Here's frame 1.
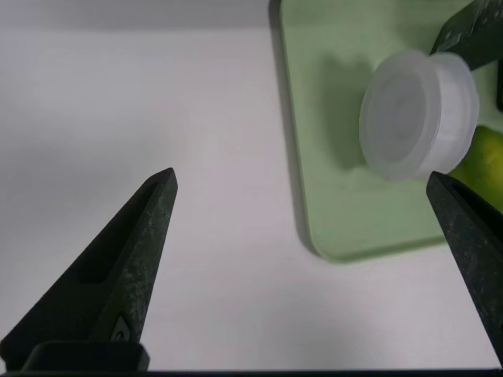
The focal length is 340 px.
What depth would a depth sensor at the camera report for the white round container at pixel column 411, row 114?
Approx. 25.0 cm
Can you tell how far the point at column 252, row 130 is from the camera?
Approx. 30.3 cm
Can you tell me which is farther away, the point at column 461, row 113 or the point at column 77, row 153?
The point at column 77, row 153
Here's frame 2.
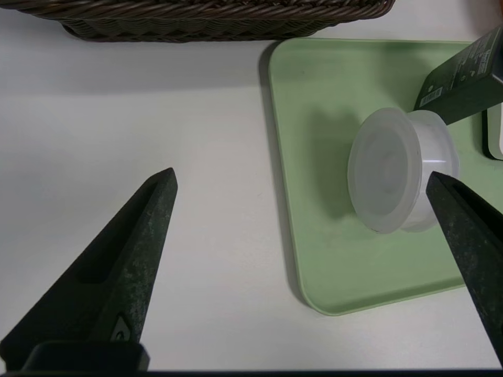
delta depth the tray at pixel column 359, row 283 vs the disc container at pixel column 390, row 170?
Approx. 5.1 cm
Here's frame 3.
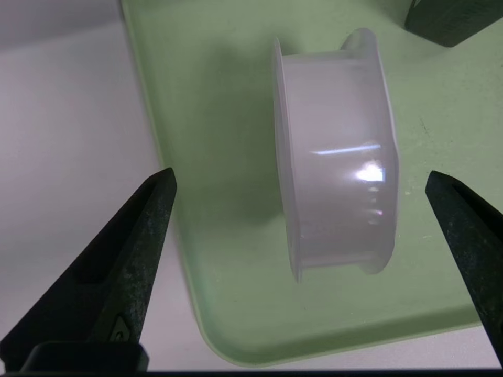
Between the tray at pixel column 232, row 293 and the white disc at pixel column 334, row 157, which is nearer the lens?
The white disc
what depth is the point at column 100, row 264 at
Approx. 8.2 cm
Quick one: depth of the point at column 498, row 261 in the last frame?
Approx. 8.0 cm
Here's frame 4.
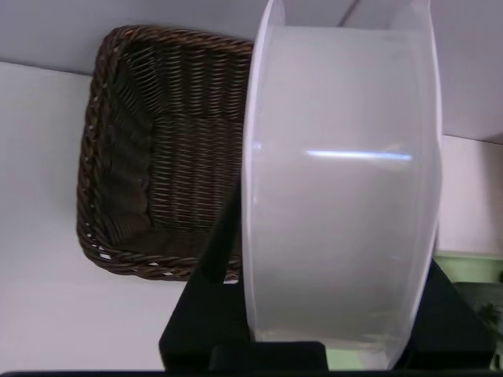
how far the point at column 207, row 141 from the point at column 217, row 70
Approx. 8.3 cm
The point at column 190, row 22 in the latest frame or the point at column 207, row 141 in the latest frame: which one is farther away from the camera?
The point at column 207, row 141 in the latest frame
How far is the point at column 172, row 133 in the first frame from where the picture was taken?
Approx. 29.0 cm
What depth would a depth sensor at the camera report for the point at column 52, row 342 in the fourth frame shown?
Approx. 30.7 cm
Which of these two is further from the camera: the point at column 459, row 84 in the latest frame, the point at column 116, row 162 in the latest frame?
The point at column 459, row 84 in the latest frame
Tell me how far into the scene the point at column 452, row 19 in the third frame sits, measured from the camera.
Approx. 16.4 cm
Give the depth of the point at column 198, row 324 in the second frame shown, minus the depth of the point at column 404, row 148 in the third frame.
8.7 cm
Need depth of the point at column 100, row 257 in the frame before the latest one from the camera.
Approx. 8.4 cm
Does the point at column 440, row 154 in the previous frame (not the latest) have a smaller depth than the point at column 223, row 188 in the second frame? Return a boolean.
True
